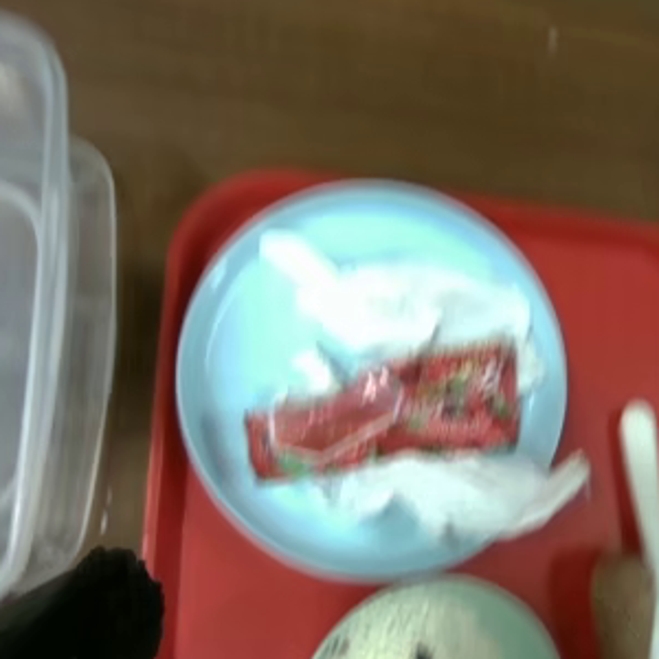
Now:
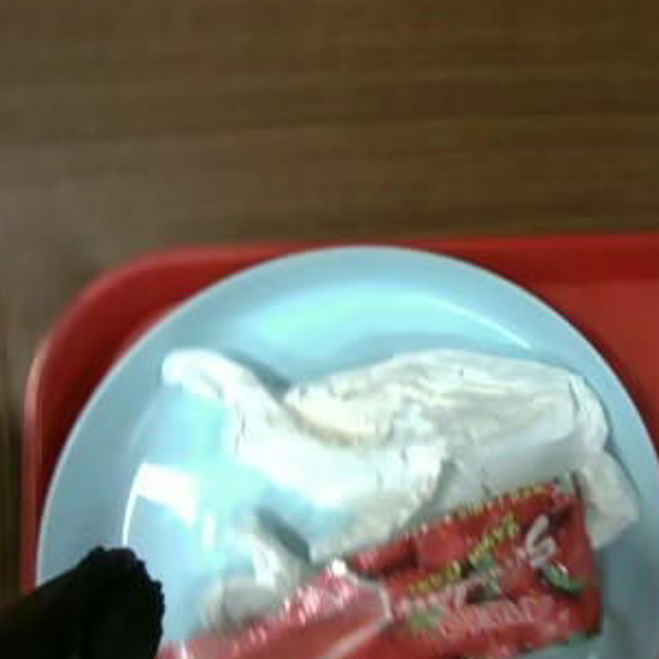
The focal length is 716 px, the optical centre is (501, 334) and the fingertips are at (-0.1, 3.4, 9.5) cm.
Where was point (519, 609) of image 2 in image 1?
[473, 422]
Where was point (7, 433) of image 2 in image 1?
[135, 282]
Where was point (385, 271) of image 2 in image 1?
[408, 202]
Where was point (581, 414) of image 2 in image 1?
[517, 308]
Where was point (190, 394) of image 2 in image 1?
[277, 261]
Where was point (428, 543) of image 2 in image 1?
[427, 370]
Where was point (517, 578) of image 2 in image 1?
[474, 402]
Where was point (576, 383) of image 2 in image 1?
[515, 290]
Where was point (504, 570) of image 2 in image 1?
[467, 395]
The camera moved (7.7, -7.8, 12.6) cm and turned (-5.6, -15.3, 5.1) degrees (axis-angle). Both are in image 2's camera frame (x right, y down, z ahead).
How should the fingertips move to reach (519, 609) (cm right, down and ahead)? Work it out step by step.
Same point in image 1: (473, 422)
Lens distortion: small
Corrected for the turn = (473, 422) rotated by (5.6, 15.3, -5.1) degrees = (672, 346)
Disparity in y = 346 − 609 = -263 px
Pixels from centre = 346 − 334 = 12 px
Depth = (focal length × move down − pixels from centre × move ahead) / disparity = (716 × (-7.8) − 12 × 12.6) / (-263) = (-5584.8 − 151.2) / (-263) = -5736 / (-263) = 21.8 cm
Right of the camera = (x − centre x) × depth / focal length = (519 − 501) × 21.8 / 716 = 0.5 cm
Down from the camera = (y − centre y) × depth / focal length = (609 − 334) × 21.8 / 716 = 8.4 cm
From the fingertips = (right, down, depth) − fingertips = (0.5, 8.4, 21.8) − (-0.1, 3.4, 9.5) = (0.6, 5.0, 12.3) cm
Would the fingertips close on that exact spot? no
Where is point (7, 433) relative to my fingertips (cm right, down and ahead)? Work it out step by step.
Same point in image 1: (135, 282)
Lens distortion: small
Corrected for the turn = (135, 282) rotated by (5.6, 15.3, -5.1) degrees = (344, 241)
Disparity in x = 344 − 7 = 337 px
Pixels from centre = 344 − 501 = -157 px
Depth = (focal length × move right − pixels from centre × move ahead) / disparity = (716 × 7.7 − (-157) × 12.6) / 337 = (5513.2 − (-1978.2)) / 337 = 7491.4 / 337 = 22.2 cm
Right of the camera ≈ -15.5 cm
Down from the camera ≈ 3.1 cm
From the fingertips = (right, down, depth) − fingertips = (-15.5, 3.1, 22.2) − (-0.1, 3.4, 9.5) = (-15.4, -0.3, 12.7) cm
Would the fingertips close on that exact spot? no
